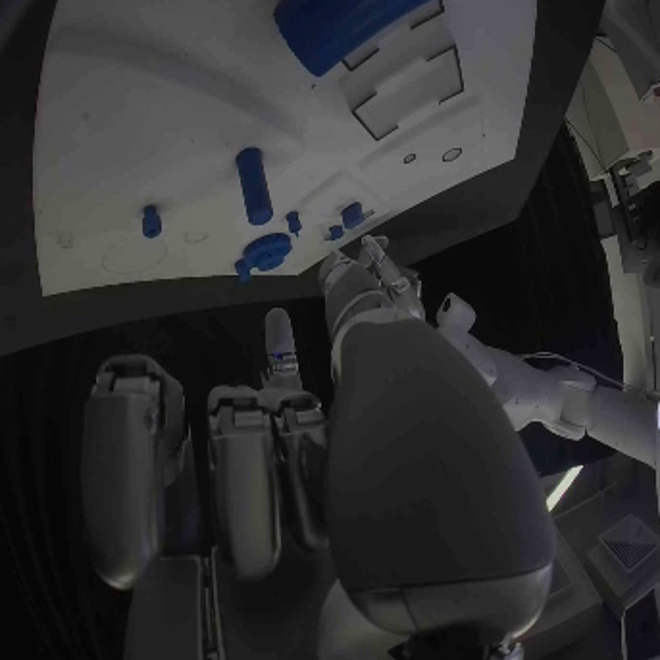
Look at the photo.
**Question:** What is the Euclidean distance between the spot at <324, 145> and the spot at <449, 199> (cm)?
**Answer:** 25.2 cm

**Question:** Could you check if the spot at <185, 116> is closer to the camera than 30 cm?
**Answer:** Yes

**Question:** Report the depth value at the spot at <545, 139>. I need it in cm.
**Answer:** 21.8 cm

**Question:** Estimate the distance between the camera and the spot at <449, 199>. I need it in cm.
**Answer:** 34.6 cm

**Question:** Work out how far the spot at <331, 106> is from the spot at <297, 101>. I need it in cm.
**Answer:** 2.4 cm

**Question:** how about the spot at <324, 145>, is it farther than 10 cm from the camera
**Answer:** Yes

